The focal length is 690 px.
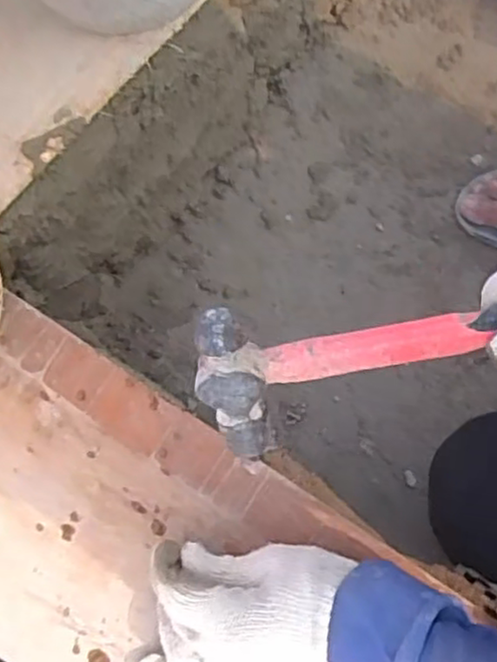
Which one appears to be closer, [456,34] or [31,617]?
[31,617]

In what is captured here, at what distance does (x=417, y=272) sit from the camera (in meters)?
0.76

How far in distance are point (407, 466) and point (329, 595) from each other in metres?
0.28

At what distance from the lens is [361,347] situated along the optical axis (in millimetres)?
374

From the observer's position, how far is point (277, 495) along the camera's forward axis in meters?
0.53

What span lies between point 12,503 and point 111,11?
0.40m

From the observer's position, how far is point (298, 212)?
80.8cm

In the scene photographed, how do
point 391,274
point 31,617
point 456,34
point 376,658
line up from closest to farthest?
point 376,658, point 31,617, point 391,274, point 456,34

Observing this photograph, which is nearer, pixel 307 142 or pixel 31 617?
pixel 31 617

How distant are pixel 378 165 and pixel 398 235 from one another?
0.10 m

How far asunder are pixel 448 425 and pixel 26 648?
0.42 m

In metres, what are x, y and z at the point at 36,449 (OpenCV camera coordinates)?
(-0.150, 0.085, 0.561)

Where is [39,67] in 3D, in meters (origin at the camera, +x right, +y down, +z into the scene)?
(-0.182, -0.239, 0.650)

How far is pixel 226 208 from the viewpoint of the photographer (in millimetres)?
821

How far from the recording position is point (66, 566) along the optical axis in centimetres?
54.0

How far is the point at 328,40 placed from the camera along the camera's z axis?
875 millimetres

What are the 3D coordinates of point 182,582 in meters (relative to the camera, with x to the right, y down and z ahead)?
(-0.036, 0.156, 0.464)

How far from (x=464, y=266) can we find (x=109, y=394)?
0.42m

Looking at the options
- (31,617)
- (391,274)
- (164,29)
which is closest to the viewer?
(31,617)

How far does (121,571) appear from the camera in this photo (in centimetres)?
53.4

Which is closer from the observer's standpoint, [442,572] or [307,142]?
[442,572]

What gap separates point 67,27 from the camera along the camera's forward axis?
647 millimetres

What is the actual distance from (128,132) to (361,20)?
0.39 m
